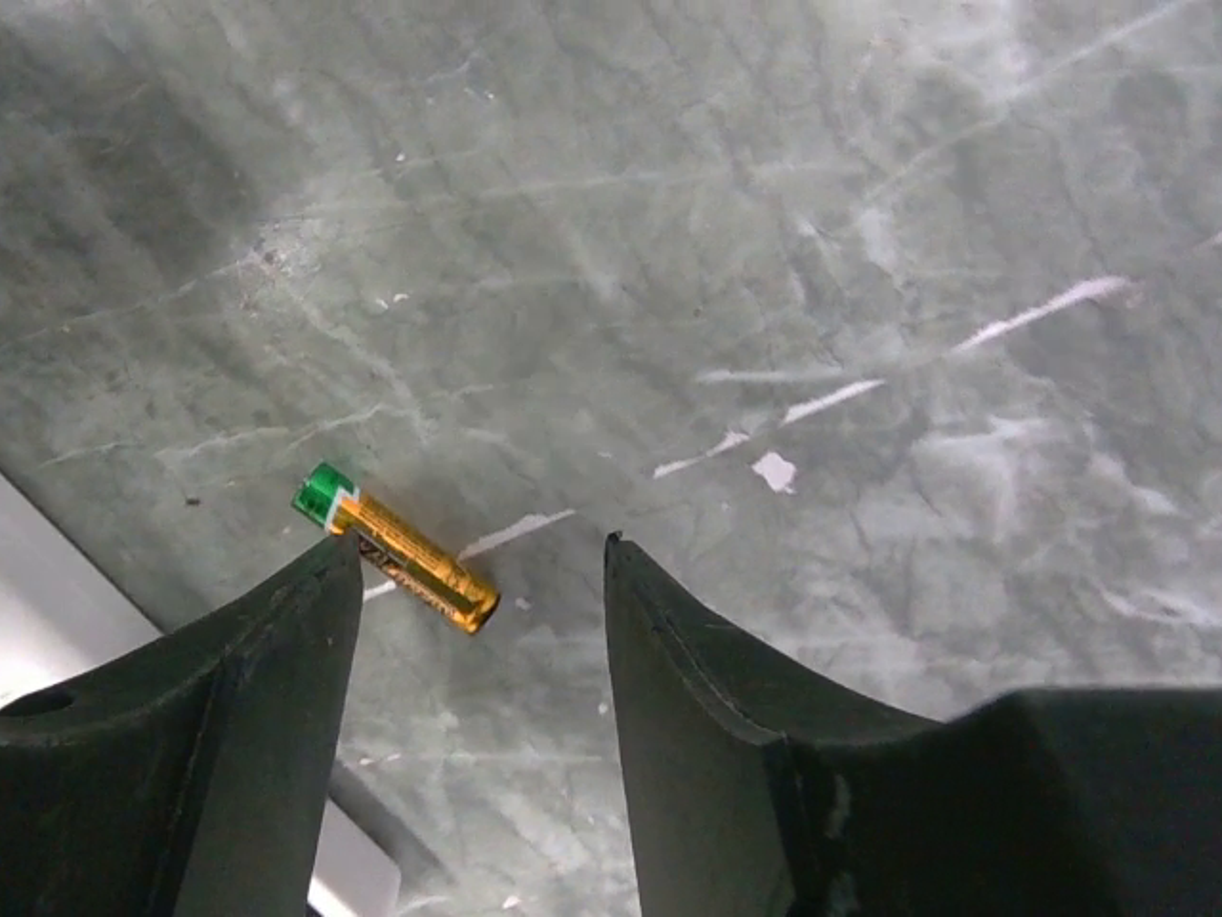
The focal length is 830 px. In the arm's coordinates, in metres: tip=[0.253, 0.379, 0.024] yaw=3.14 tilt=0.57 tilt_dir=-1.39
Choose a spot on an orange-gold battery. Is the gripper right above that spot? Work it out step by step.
Orange-gold battery: pixel (419, 564)
Going straight down, the gripper lands at: (486, 535)
Gap right in the picture ≈ -0.013 m
Gap up in the picture ≈ -0.006 m
Picture right, in the arm's axes = (cos(yaw), sin(yaw)) = (cos(3.14), sin(3.14)) = (-1.000, 0.002)
Picture up, in the arm's axes = (-sin(yaw), cos(yaw)) = (-0.002, -1.000)
Move = gap right × picture right + gap up × picture up = -0.013 × (-1.000, 0.002) + (-0.006) × (-0.002, -1.000) = (0.013, 0.006) m
Target = tip + move = (0.253, 0.379) + (0.013, 0.006) = (0.266, 0.385) m
Length of the move = √(0.013² + 0.006²) = 0.014 m
Lined up (within 0.02 m)? 0.014 < 0.02, so yes
